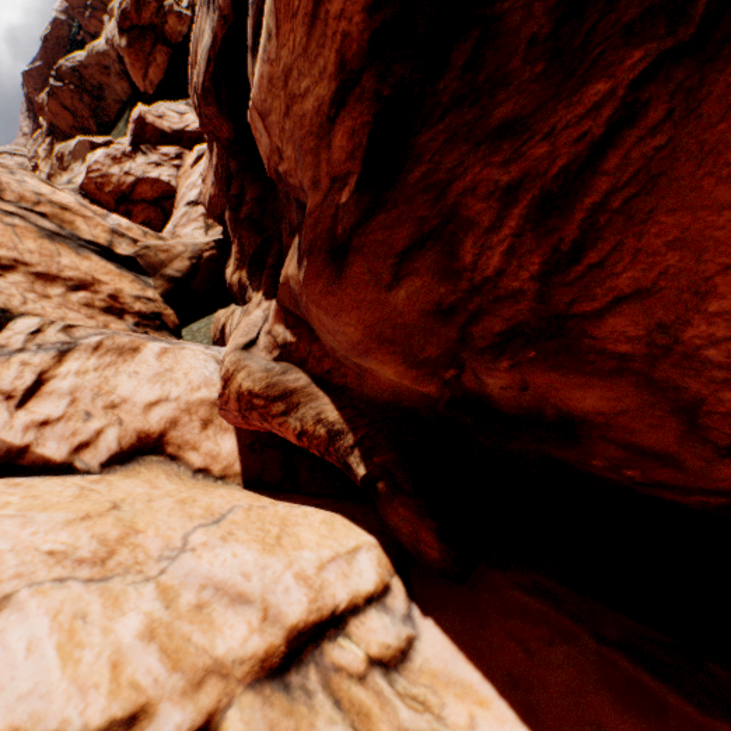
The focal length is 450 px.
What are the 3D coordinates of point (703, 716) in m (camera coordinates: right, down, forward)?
(3.22, 3.35, 4.52)

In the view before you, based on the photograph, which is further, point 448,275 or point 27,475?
point 27,475

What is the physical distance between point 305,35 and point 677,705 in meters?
8.25

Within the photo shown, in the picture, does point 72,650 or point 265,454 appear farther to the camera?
point 265,454

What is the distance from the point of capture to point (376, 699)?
5744 mm

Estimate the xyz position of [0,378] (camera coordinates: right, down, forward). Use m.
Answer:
(-9.65, 0.34, 11.29)

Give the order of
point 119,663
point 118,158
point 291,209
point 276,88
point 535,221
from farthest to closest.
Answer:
point 118,158
point 291,209
point 276,88
point 119,663
point 535,221

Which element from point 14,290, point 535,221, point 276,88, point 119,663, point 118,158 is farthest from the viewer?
point 118,158

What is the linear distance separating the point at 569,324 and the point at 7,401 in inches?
507

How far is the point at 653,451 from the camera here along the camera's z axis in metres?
4.97

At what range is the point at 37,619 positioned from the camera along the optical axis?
19.0ft

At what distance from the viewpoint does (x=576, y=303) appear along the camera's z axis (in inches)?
182

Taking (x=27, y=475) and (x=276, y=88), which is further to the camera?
(x=27, y=475)

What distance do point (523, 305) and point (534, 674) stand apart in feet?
14.1

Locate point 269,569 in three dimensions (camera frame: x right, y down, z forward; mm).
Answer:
(-1500, 3144, 6886)

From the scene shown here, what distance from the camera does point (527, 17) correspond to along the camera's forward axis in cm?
469

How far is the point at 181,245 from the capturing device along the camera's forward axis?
67.1ft

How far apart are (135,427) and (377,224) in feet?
27.5

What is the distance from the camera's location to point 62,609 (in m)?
5.90

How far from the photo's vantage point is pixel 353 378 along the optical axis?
8.20 metres

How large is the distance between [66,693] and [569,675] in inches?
233

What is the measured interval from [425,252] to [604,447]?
3091 millimetres

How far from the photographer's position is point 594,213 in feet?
14.4
